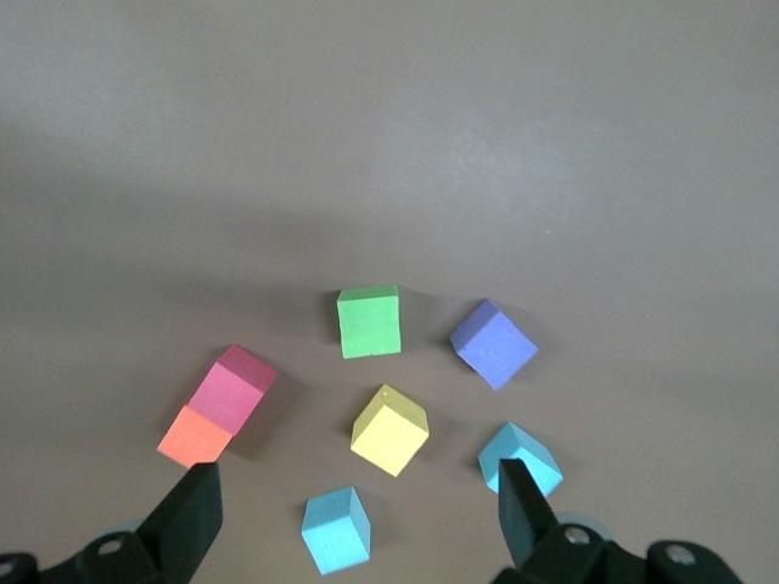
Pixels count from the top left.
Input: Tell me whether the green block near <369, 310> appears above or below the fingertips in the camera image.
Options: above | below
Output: above
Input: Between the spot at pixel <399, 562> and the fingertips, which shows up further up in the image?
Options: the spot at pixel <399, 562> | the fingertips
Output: the fingertips
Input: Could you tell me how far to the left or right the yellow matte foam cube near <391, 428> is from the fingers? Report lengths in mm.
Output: right by 13 mm
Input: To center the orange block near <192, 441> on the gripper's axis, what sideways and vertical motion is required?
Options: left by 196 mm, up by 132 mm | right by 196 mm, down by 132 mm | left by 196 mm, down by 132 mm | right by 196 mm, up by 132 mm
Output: left by 196 mm, down by 132 mm
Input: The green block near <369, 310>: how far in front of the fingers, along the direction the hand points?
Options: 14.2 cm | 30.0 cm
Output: 30.0 cm
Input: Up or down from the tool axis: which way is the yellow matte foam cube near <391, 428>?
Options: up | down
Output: down
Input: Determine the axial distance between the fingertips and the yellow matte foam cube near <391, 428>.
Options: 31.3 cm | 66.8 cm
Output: 31.3 cm
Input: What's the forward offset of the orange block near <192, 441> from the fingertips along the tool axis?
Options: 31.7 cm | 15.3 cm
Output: 31.7 cm
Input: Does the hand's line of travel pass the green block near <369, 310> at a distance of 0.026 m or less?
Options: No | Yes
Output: Yes
